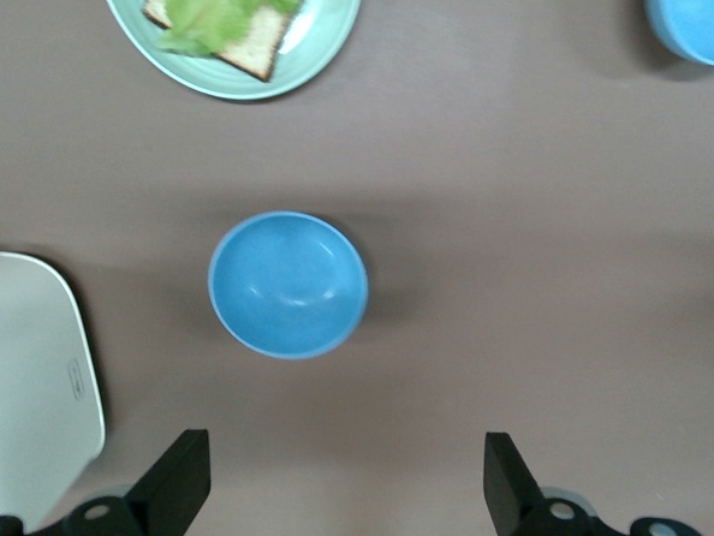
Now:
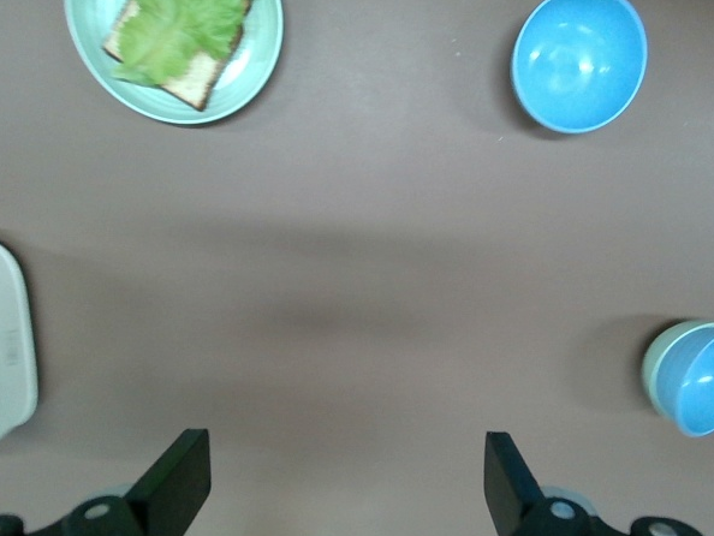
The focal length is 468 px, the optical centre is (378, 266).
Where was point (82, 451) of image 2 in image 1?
hidden
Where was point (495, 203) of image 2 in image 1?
[619, 164]
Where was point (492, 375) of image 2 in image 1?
[613, 363]
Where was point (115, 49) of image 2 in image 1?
[161, 12]
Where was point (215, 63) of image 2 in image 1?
[281, 18]
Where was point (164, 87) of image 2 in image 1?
[221, 55]
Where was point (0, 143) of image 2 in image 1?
[34, 143]
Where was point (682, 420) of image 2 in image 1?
out of view
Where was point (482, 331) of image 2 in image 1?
[602, 314]
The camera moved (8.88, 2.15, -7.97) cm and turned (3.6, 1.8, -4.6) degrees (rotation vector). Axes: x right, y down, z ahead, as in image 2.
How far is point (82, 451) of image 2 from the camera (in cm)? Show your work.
Match in image 1: hidden, so can't triangulate
Depth ≈ 58.0 cm
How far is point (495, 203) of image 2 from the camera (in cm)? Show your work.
Match in image 1: (619, 164)
Lens distortion: small
Without the rotation = (619, 164) rotated by (-3.6, -1.8, 4.6) degrees = (604, 214)
Shift in x = 604 − 495 = 109 px
Pixels from centre = 604 − 378 = 226 px
Depth = (focal length × move right − pixels from centre × move ahead) ÷ shift = (468 × 8.88 − 226 × (-7.97)) ÷ 109 = (4155.84 − (-1801.22)) ÷ 109 = 5957.06 ÷ 109 = 54.7 cm
